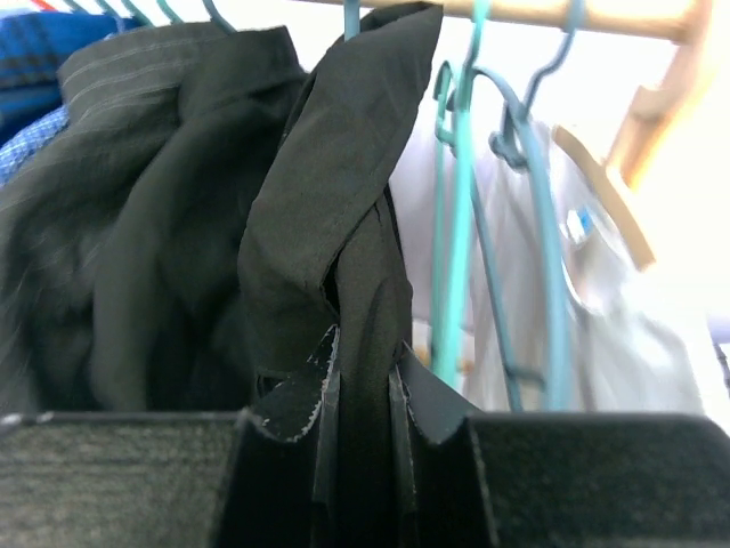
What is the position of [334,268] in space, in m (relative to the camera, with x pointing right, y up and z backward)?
(-0.009, 0.003, -0.118)

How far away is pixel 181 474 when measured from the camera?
0.102 ft

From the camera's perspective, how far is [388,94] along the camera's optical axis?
0.131 metres

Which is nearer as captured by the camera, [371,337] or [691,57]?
[371,337]

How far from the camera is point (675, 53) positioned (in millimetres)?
211

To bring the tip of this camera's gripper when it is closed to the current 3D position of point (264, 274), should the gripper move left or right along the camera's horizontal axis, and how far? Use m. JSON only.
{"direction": "left", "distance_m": 0.028}

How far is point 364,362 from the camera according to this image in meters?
0.105

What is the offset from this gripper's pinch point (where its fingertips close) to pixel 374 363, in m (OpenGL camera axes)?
(0.003, -0.001, 0.043)

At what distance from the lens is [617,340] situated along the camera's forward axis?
0.232m

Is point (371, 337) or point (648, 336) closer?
point (371, 337)

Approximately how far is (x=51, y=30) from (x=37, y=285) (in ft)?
0.513

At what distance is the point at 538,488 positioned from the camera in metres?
0.031

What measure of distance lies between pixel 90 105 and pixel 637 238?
302mm

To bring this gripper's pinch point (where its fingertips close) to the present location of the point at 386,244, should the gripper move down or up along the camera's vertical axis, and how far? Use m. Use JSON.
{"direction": "up", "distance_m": 0.028}

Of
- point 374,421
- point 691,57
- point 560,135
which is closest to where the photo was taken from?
point 374,421

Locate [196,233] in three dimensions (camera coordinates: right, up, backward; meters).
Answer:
(-0.099, 0.026, -0.254)

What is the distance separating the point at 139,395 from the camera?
0.214 meters

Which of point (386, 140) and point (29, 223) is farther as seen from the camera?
point (29, 223)

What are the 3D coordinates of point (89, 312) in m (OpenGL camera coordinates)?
(-0.140, -0.017, -0.222)

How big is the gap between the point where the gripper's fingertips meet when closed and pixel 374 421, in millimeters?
50

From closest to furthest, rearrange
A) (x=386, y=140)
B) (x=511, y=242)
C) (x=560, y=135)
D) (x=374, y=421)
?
(x=374, y=421), (x=386, y=140), (x=560, y=135), (x=511, y=242)

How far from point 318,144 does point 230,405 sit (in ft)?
0.582

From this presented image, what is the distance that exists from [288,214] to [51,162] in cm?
17.0

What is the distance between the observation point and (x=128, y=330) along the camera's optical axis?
0.216 meters

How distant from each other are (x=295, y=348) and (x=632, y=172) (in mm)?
222

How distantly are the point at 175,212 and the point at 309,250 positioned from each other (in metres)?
0.155

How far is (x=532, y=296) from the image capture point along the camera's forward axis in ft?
1.277
